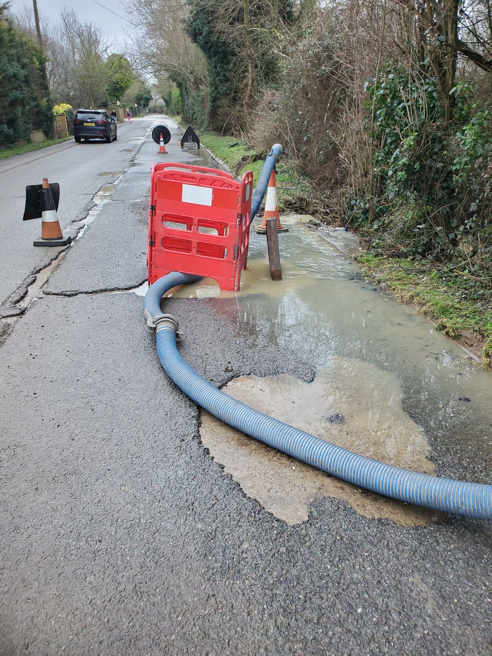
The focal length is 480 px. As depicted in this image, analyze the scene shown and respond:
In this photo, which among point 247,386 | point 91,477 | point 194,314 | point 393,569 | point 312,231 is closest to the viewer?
point 393,569

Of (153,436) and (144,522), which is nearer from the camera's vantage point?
(144,522)

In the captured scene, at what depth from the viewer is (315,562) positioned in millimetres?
2043

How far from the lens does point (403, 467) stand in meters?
2.63

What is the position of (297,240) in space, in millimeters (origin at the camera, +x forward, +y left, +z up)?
(7230, -784, 1317)

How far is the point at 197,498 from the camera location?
240 cm

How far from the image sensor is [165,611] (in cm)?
184

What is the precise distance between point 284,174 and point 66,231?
5.75m

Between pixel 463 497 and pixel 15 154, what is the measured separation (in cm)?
2454

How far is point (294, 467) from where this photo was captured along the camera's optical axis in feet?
8.70

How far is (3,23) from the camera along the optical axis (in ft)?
74.1

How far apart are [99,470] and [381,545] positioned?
1.48m

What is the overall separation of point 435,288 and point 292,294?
1505 millimetres

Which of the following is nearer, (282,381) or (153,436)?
(153,436)

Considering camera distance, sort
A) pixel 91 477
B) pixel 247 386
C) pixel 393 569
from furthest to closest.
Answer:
1. pixel 247 386
2. pixel 91 477
3. pixel 393 569

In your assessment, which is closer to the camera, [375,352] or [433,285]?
[375,352]

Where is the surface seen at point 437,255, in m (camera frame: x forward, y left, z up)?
(5.70, -2.28, 0.87)

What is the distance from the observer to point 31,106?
90.2 ft

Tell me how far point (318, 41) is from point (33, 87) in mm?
25688

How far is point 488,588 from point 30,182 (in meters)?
14.1

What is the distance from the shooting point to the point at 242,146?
1784 cm

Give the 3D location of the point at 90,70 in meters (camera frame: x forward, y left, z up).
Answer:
(46.16, 14.98, 24.87)

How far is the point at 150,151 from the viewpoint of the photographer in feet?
72.8
